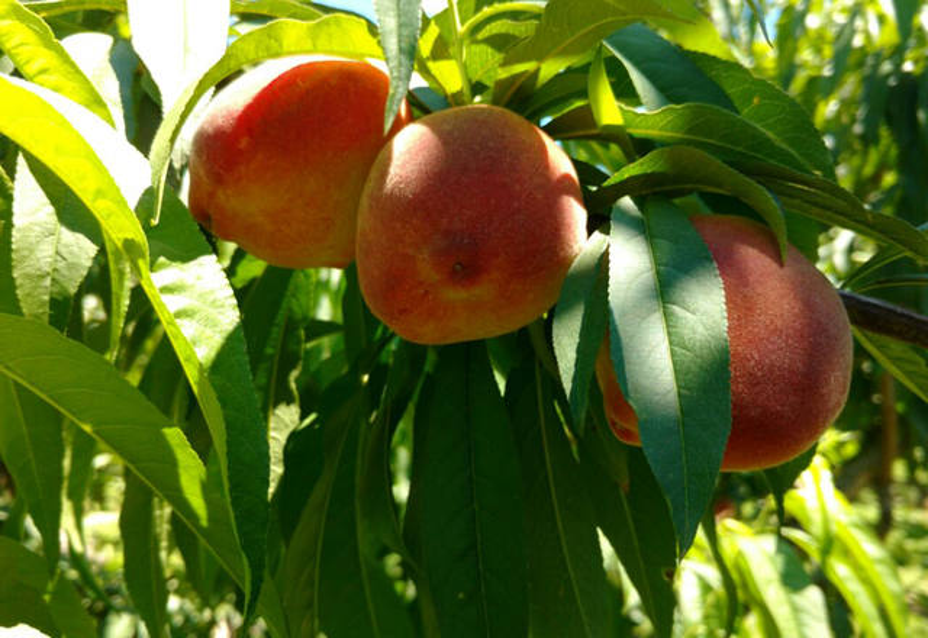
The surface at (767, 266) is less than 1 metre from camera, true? yep
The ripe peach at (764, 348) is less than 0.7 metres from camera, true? yep
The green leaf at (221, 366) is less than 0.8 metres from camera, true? yep
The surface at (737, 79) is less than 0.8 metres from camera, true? yep
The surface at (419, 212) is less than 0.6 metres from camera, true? yep
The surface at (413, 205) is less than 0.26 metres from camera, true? nope
